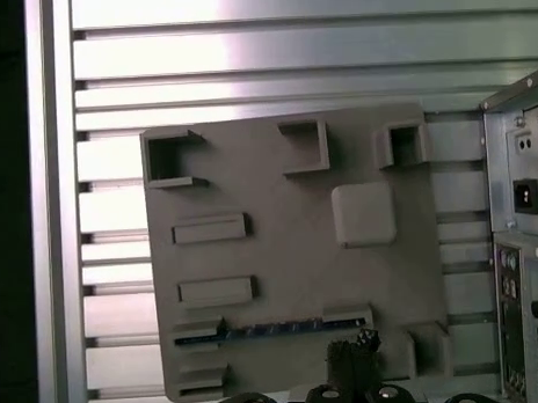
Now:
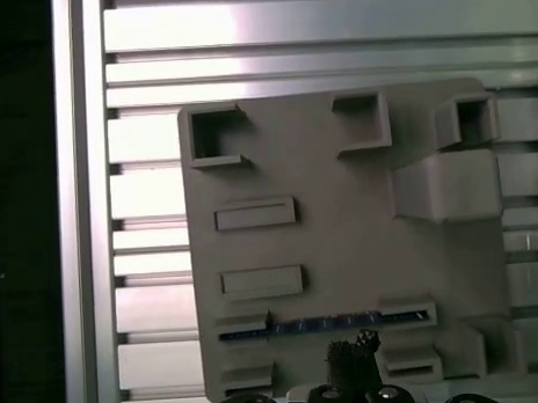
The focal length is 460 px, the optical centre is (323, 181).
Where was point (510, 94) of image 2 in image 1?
[449, 117]
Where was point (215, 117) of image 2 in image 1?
[172, 141]
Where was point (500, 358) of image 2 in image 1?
[431, 362]
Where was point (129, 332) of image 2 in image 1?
[97, 337]
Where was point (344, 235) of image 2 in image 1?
[293, 248]
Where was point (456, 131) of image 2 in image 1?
[388, 155]
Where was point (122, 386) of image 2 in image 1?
[89, 386]
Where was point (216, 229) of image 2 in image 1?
[174, 243]
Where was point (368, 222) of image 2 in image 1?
[314, 237]
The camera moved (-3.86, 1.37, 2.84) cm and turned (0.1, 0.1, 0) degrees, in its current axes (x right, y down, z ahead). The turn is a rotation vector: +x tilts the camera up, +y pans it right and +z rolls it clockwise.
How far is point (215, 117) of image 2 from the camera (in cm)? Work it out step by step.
Same point in image 1: (172, 141)
Lens distortion: small
With the camera's turn undone = (172, 141) rotated by (-0.1, -0.1, 0) degrees = (171, 142)
Parallax in x = 171 − 215 = -44 px
Pixels from centre = 171 − 323 = -152 px
Depth = (focal length × move right − pixels from centre × move ahead) ÷ parallax = (460 × (-3.86) − (-152) × 2.84) ÷ (-44) = (-1775.6 − (-431.68)) ÷ (-44) = -1343.92 ÷ (-44) = 30.5 cm
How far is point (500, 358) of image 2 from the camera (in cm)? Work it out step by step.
Same point in image 1: (431, 362)
Lens distortion: small
With the camera's turn undone = (431, 362) rotated by (-0.1, -0.1, 0) degrees = (430, 363)
Parallax in x = 430 − 500 = -70 px
Pixels from centre = 430 − 323 = 107 px
Depth = (focal length × move right − pixels from centre × move ahead) ÷ parallax = (460 × (-3.86) − 107 × 2.84) ÷ (-70) = (-1775.6 − 303.88) ÷ (-70) = -2079.48 ÷ (-70) = 29.7 cm
